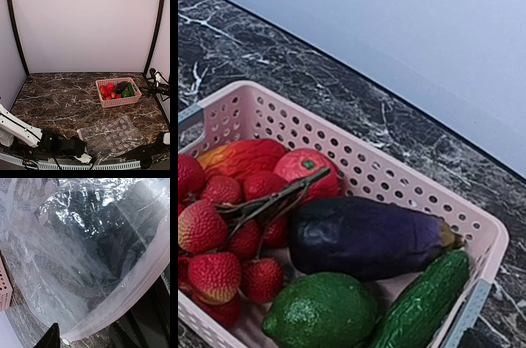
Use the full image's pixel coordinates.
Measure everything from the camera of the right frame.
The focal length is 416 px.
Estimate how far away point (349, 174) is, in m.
0.387
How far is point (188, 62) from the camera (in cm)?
58.7
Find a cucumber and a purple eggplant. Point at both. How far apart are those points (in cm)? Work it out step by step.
Cucumber: at (400, 332), depth ≈ 26.9 cm
Purple eggplant: at (364, 235), depth ≈ 30.6 cm
Offset across the image ≈ 6.9 cm
Depth offset = 30.6 - 26.9 = 3.7 cm
Distance = √(offset across the image² + depth offset²) = √(6.9² + 3.7²) = 7.8 cm
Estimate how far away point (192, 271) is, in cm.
27.8
